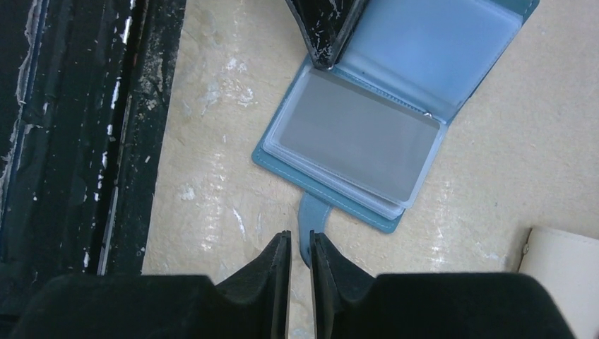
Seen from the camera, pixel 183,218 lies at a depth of 20.7 cm.
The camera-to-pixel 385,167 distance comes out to 18.6 cm.
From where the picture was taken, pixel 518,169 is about 19.7 cm away.
